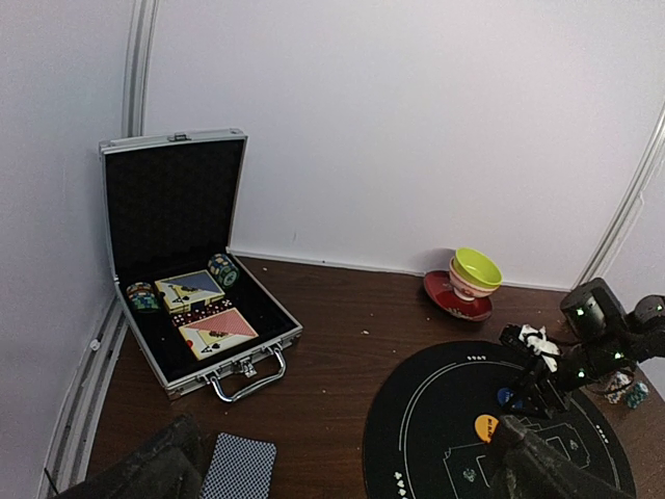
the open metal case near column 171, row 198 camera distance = 439mm
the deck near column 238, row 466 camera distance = 305mm
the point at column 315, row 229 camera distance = 668mm
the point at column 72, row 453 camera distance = 281mm
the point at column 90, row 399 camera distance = 333mm
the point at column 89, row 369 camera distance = 391mm
